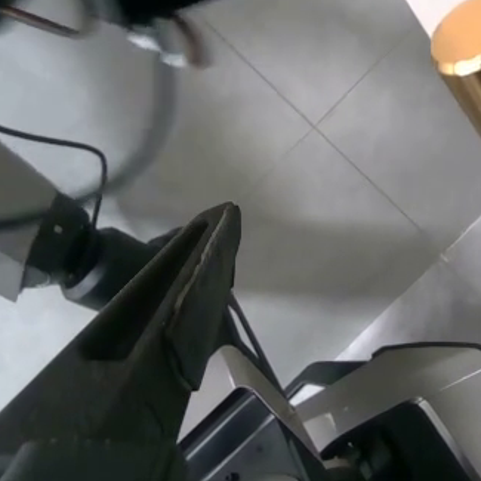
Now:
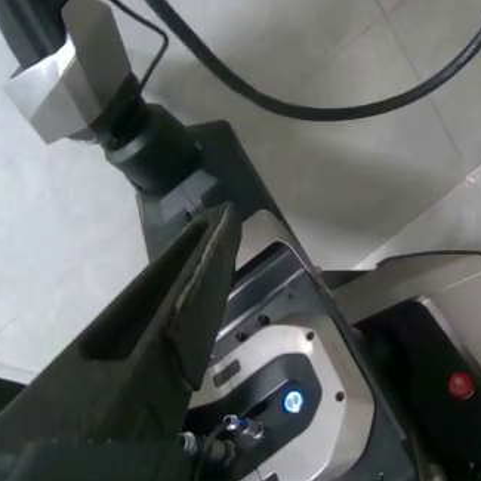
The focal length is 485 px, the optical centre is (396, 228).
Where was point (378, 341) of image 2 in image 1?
[375, 448]
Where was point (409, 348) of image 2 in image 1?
[408, 456]
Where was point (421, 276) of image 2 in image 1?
[416, 373]
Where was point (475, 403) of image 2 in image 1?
out of view
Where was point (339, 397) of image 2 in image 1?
out of view
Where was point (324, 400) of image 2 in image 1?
out of view
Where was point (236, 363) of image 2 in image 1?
out of view
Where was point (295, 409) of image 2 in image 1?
out of view
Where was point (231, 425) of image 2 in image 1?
out of view
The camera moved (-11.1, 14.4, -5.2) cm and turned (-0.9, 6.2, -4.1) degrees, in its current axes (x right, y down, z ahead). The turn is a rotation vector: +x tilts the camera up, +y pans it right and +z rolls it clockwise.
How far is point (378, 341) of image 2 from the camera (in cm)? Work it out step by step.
Match in image 1: (375, 448)
Lens distortion: small
Without the rotation = (375, 448) rotated by (0.9, -6.2, 4.1) degrees = (307, 438)
Parallax in y = 438 - 341 = 97 px
Pixels from centre = 438 - 228 = 210 px
Depth = (focal length * move down - pixels from centre * move ahead) / parallax = (485 * 14.4 - 210 * (-5.2)) / 97 = (6984 - (-1092)) / 97 = 8076 / 97 = 83.3 cm
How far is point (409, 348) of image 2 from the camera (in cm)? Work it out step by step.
Match in image 1: (408, 456)
Lens distortion: small
Without the rotation = (408, 456) rotated by (0.9, -6.2, 4.1) degrees = (340, 446)
Parallax in y = 446 - 348 = 98 px
Pixels from centre = 446 - 228 = 218 px
Depth = (focal length * move down - pixels from centre * move ahead) / parallax = (485 * 14.4 - 218 * (-5.2)) / 98 = (6984 - (-1133.6)) / 98 = 8117.6 / 98 = 82.8 cm
